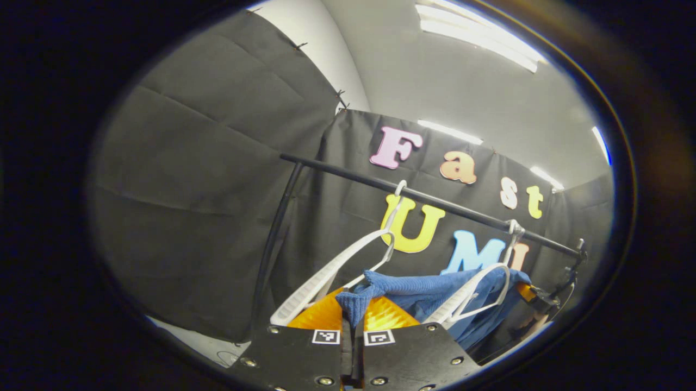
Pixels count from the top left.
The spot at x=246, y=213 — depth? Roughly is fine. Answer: 74 cm.
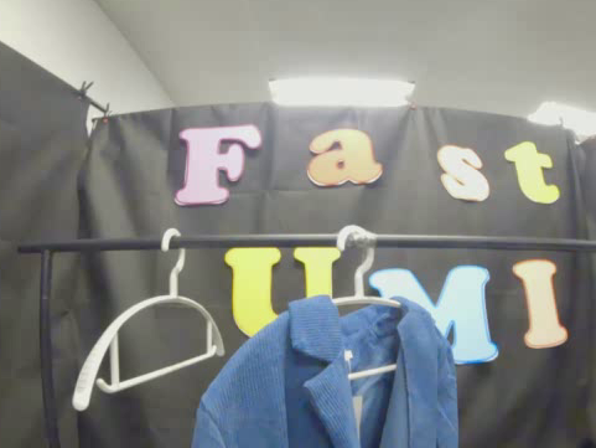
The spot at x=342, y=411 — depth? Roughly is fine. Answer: 37 cm.
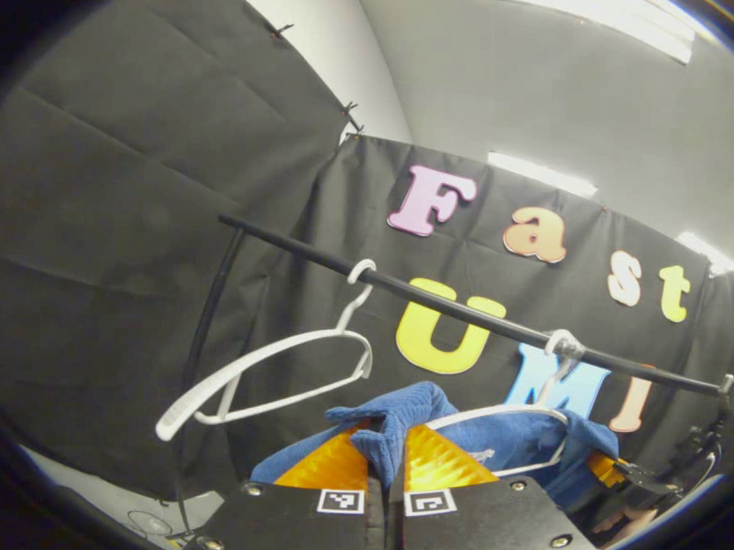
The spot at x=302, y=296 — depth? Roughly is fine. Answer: 103 cm.
